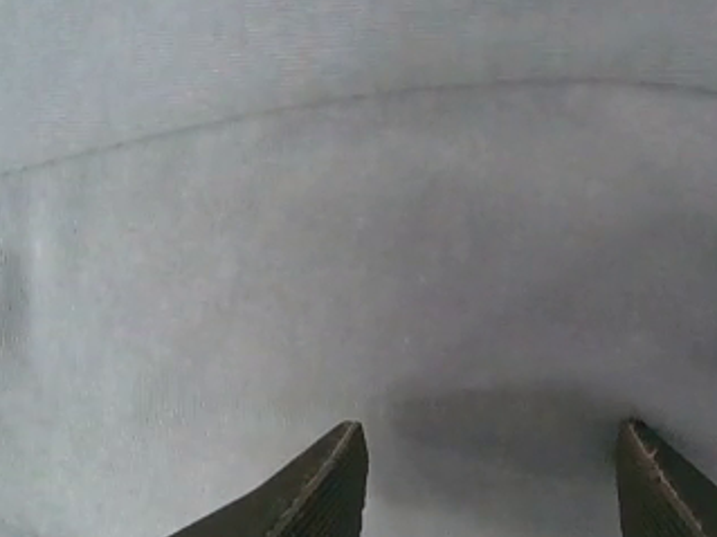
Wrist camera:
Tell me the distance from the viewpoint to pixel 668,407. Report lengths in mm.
Approximately 137 mm.

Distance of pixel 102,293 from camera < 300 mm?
Yes.

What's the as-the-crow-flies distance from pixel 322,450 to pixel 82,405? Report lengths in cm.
Approximately 7.0 cm.

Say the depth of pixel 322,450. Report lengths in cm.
Approximately 13.1 cm.

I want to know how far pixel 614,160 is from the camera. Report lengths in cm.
Approximately 13.0 cm.

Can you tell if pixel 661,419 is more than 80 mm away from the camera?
Yes.

